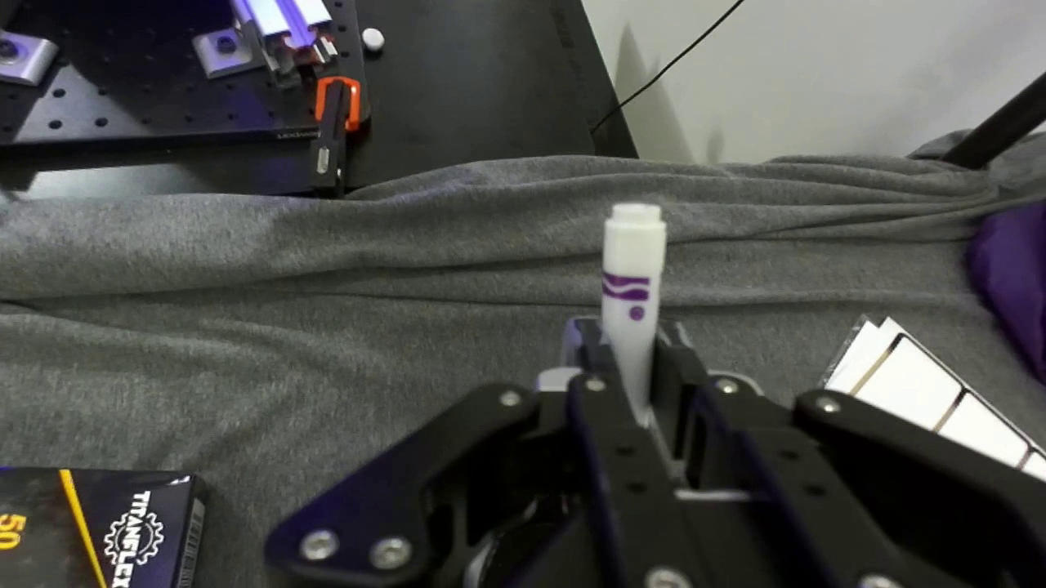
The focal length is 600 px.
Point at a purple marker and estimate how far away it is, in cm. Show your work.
Pixel: (633, 238)
Endpoints: (602, 311), (657, 315)
Apparent span = sqrt((657 - 602)**2 + (315 - 311)**2) = 55 px
Real span ~ 1.4 cm
Distance = focal length * real span / apparent span = 600 * 1.4 / 55 = 15.3 cm
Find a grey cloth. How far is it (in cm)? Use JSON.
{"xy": [245, 333], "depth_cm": 33.7}
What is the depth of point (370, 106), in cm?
42.7
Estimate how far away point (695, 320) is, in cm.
38.8
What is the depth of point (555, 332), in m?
0.369
